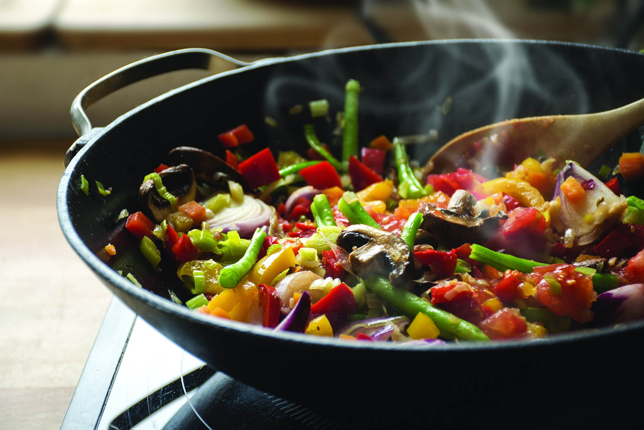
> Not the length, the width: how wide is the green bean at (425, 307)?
Approx. 0.011m
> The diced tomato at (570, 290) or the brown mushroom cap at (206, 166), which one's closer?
The diced tomato
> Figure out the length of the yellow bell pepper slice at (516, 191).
Approx. 0.036m
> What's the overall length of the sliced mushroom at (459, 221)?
Approx. 0.042m
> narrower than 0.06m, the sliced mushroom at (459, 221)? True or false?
True
